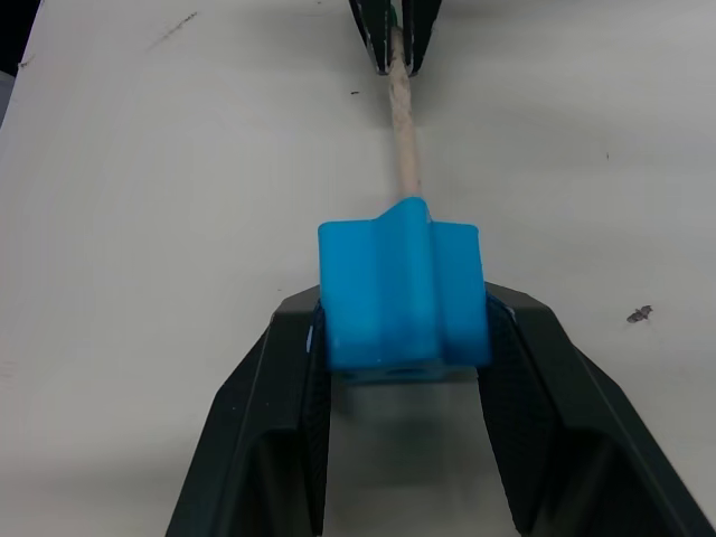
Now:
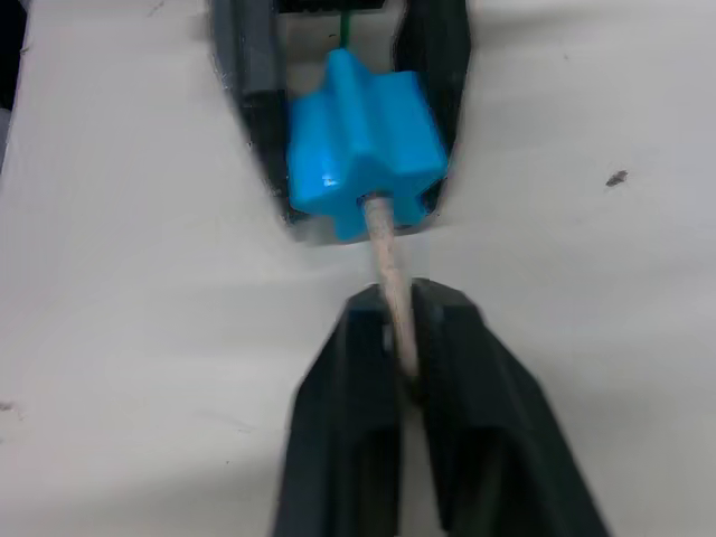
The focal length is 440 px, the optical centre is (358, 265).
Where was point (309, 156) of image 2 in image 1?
moved
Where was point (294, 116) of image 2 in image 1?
moved
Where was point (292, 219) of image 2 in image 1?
moved
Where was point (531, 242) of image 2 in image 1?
hidden
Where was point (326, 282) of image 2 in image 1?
hidden
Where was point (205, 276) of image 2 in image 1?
[170, 373]
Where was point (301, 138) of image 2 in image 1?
moved
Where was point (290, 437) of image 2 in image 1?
on the gripper
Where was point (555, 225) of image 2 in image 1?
hidden
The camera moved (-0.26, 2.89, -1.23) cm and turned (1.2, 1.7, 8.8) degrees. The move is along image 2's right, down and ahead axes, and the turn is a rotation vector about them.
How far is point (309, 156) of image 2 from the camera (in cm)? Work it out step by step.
Same point in image 1: it moved, so can't triangulate
Estimated depth ≈ 9.3 cm
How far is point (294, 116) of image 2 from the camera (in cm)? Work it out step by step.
Same point in image 1: it moved, so can't triangulate
Estimated depth ≈ 9.9 cm
